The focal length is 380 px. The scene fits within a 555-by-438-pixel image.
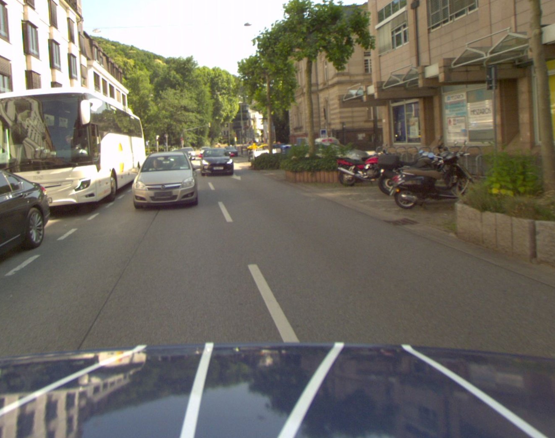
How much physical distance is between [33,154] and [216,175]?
1181cm

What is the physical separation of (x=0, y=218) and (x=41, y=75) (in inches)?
927

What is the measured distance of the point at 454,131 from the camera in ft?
68.7

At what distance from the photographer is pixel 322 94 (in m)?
42.1

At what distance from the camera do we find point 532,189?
6.19 m

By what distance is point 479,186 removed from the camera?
6.54 meters

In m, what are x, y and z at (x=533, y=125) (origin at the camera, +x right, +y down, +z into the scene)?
(9.63, -3.75, 16.35)

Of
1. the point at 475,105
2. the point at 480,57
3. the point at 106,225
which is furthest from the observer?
the point at 475,105

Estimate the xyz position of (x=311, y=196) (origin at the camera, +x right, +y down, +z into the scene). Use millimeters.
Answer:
(942, -720, 12332)

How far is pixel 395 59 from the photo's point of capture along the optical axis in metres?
23.9

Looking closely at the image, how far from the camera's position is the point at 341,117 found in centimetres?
3773

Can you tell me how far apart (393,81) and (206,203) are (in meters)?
14.1

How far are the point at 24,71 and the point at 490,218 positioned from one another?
2560cm

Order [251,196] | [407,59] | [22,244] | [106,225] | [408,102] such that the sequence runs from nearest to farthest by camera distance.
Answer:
[22,244]
[106,225]
[251,196]
[407,59]
[408,102]

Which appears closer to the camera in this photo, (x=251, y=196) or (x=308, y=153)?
(x=251, y=196)

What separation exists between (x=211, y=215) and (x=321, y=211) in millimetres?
2689

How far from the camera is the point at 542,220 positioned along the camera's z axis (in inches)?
216

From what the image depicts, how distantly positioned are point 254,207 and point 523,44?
10.3 meters

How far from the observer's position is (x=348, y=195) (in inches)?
482

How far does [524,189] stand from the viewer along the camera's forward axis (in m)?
6.22

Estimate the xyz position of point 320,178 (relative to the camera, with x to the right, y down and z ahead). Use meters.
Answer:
(1.52, -1.59, 14.99)

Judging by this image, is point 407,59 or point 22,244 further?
point 407,59

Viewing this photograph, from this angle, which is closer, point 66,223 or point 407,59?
point 66,223
